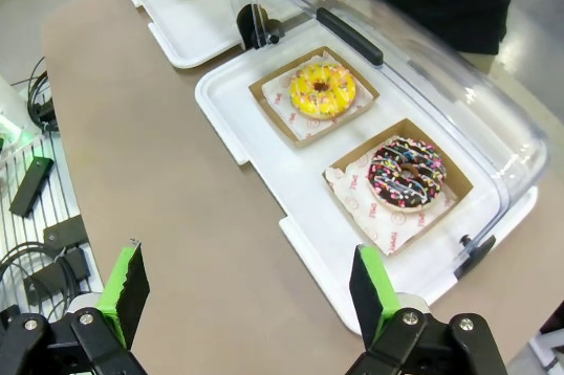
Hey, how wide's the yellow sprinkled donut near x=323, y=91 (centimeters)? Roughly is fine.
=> About 9 cm.
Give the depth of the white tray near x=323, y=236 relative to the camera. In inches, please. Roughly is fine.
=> About 17 in.
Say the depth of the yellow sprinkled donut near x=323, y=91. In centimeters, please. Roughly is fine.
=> About 52 cm.
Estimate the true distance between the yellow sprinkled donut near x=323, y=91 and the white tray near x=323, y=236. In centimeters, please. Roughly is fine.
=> About 20 cm.
